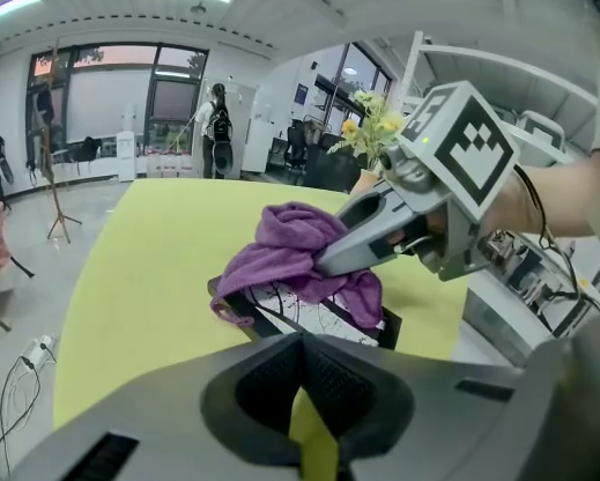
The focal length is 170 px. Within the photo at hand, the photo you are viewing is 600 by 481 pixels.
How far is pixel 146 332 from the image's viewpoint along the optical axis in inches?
3.61

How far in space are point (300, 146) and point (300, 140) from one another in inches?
4.63

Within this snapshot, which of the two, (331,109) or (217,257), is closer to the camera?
(217,257)

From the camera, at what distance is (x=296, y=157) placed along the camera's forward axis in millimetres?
3528

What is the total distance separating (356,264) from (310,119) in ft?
16.588

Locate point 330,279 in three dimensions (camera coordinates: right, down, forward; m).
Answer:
(0.030, 0.038, 0.168)

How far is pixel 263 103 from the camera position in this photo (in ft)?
9.803

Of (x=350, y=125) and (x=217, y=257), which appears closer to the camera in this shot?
(x=217, y=257)

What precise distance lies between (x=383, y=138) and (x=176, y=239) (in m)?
0.466

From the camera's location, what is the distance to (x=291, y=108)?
11.583ft

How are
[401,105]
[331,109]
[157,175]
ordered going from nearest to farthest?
[401,105] < [157,175] < [331,109]

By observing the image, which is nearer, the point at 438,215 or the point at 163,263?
the point at 438,215

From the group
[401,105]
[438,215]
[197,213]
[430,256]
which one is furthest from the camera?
[401,105]

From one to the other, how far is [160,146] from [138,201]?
155.52 inches

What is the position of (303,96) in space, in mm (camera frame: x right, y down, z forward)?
(104, -3503, 3602)

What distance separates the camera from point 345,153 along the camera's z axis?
1691 millimetres

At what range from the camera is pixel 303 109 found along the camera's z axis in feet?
12.382

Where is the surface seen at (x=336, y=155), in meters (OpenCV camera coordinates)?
(0.377, -0.867, 1.679)

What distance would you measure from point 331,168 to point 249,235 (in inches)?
65.53

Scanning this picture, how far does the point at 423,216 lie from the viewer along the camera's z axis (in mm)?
112

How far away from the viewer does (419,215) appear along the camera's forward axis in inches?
4.38

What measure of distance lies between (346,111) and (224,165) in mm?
4606

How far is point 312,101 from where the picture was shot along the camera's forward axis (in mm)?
3863
